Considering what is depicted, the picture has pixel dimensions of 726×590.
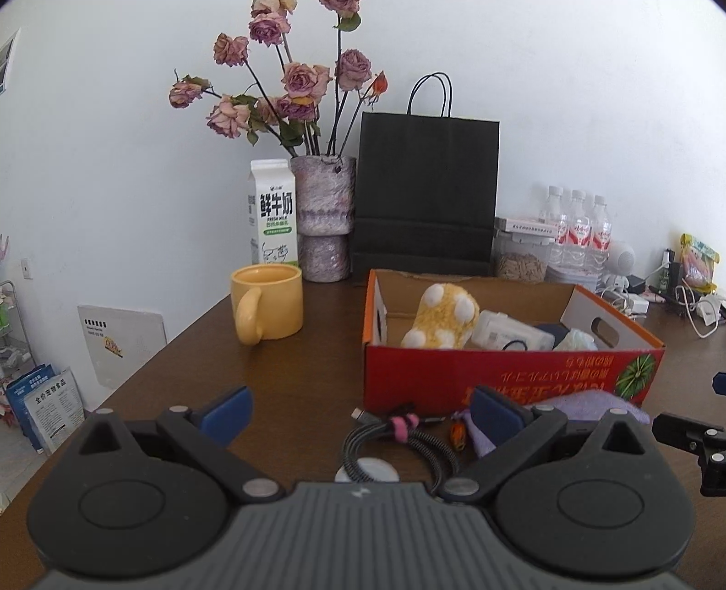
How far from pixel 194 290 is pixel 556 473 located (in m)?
0.908

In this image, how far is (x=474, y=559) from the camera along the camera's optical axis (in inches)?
1.52

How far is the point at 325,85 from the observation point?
47.7 cm

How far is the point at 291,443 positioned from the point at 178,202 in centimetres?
73.2

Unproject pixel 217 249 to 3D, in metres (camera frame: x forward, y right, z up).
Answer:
(0.780, -0.355, 0.113)

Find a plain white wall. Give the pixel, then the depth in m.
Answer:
[593, 90], 0.560 m

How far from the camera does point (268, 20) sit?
1.213 feet

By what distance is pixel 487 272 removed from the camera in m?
0.618

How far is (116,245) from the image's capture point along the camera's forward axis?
31.82 inches

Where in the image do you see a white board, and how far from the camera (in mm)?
(119, 346), 915 mm

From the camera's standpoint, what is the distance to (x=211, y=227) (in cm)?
76.4

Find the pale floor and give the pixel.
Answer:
(16, 465)

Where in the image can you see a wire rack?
(9, 319)

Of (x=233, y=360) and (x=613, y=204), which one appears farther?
(x=613, y=204)

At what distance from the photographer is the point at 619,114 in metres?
0.566

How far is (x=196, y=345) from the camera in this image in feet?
1.324

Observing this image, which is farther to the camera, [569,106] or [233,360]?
[569,106]

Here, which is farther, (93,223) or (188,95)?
(93,223)

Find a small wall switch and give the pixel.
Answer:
(26, 268)

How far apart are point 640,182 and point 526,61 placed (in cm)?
40.7

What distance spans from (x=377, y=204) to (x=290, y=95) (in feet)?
0.823

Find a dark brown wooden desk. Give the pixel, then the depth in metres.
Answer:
(295,364), 0.374 metres

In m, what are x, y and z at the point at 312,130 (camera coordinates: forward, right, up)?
(0.552, -0.089, 0.291)
